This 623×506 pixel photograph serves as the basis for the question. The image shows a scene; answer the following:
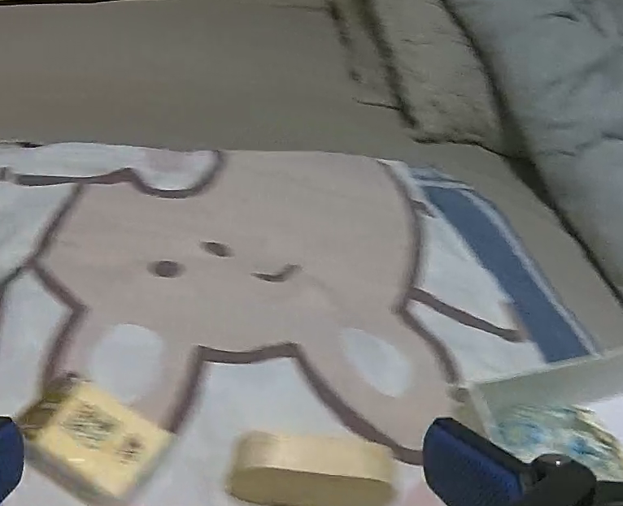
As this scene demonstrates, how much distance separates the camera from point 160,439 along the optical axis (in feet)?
0.97

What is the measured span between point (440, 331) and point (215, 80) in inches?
18.77

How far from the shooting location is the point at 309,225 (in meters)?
0.51

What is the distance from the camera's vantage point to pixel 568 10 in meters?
0.71

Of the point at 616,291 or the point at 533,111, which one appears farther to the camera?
the point at 533,111

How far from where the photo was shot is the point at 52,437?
0.27 m

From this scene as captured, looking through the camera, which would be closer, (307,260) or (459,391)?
(459,391)

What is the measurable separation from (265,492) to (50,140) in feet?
1.41

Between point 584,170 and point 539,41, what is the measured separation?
0.18 metres

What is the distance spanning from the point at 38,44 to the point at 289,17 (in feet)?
1.36

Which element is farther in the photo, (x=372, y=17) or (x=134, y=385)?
(x=372, y=17)

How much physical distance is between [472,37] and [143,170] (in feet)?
1.58

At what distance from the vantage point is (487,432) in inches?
12.42

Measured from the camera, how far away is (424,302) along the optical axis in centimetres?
46.0

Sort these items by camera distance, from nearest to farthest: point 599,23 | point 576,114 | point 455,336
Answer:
point 455,336 < point 576,114 < point 599,23

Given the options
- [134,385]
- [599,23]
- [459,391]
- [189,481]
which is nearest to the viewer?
[189,481]

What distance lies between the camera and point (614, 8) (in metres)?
0.75

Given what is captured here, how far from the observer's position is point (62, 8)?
85.2 cm

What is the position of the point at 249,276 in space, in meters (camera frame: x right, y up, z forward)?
(-0.046, -0.018, 0.449)

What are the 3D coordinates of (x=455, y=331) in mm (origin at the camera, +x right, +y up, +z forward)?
(108, -57, 440)

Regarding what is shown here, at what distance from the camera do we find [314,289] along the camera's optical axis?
0.45 m

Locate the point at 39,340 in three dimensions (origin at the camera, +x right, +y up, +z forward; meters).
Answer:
(-0.169, -0.055, 0.350)
